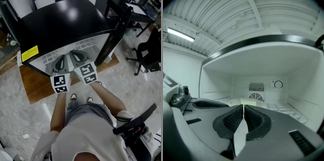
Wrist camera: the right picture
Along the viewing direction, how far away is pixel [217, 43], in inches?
Pixel [217, 43] lies at roughly 98.1 in from the camera.
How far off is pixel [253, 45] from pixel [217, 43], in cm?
Taking depth into account, pixel [217, 43] and pixel [253, 45] are 391.6 cm apart.
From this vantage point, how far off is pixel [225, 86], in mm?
Along the camera's viewing axis, pixel [225, 86] is 292 mm out.
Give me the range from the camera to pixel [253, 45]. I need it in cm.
The z-distance from the camera to pixel [253, 45] is 7.9 cm.
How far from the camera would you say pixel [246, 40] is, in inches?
Pixel [246, 40] is at a depth of 3.3 in.
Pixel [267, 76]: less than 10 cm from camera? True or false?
False
